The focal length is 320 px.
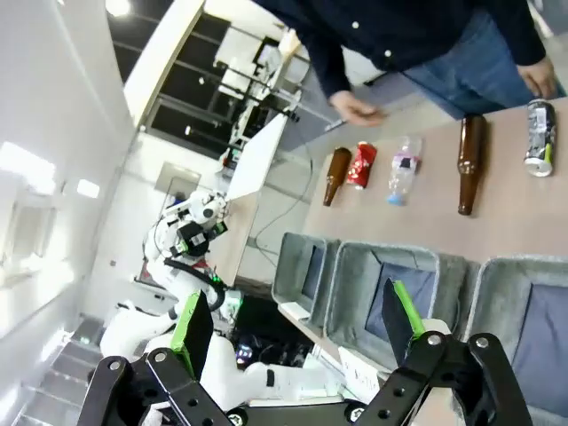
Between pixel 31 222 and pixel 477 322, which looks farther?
pixel 31 222

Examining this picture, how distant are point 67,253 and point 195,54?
3536 mm

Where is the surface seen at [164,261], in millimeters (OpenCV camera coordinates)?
(-301, 106, 774)

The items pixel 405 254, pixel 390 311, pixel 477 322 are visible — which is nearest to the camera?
pixel 390 311

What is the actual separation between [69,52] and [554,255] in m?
3.236

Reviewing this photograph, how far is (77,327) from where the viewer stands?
3.904 metres

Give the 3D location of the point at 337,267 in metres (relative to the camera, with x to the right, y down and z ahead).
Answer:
(0.115, 0.104, 0.685)

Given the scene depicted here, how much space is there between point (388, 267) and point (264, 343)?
1659 mm

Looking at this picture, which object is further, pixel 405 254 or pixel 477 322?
pixel 405 254

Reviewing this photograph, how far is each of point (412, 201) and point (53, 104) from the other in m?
2.900

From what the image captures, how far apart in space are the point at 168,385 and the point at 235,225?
2203 mm

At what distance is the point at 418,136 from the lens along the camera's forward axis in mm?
721

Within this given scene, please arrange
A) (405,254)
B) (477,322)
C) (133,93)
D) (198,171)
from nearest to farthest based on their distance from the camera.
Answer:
(477,322) < (405,254) < (133,93) < (198,171)

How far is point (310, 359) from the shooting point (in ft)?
3.402

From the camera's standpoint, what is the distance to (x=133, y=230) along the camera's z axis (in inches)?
183.23

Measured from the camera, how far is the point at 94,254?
4.408 meters

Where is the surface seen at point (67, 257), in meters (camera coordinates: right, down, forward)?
(-2.680, 0.474, 3.350)

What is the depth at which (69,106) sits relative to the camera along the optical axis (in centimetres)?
251.0

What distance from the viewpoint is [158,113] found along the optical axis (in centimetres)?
470.6

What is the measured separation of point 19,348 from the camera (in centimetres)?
217.6

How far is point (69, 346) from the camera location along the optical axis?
3.333 meters

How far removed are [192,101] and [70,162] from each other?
2385 millimetres

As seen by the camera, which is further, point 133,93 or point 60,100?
point 133,93
